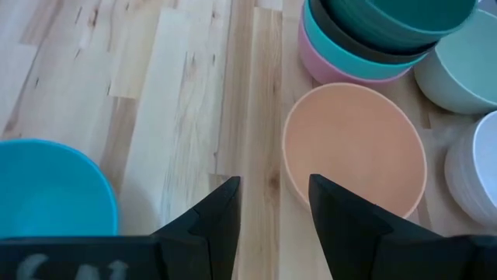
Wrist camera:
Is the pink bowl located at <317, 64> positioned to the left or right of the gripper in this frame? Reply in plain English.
Horizontally, the pink bowl located at <317, 64> is offset from the gripper to the right.

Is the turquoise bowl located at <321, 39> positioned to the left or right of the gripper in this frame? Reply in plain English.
Horizontally, the turquoise bowl located at <321, 39> is offset from the gripper to the right.

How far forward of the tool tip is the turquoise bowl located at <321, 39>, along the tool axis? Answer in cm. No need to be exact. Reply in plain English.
Ignoring sideways offset, the turquoise bowl located at <321, 39> is ahead of the fingertips along the gripper's axis by 20cm.

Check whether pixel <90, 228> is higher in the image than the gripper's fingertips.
No.

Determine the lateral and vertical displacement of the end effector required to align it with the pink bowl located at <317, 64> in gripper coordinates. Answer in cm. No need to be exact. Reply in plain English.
The alignment correction needed for the pink bowl located at <317, 64> in the tool frame is 7cm right and 4cm up.

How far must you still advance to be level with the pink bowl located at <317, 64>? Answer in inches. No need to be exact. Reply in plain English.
The forward distance from the fingertips along the gripper's pointing direction to the pink bowl located at <317, 64> is 9in.

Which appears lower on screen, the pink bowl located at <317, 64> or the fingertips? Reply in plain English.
In the photo, the fingertips appear lower than the pink bowl located at <317, 64>.

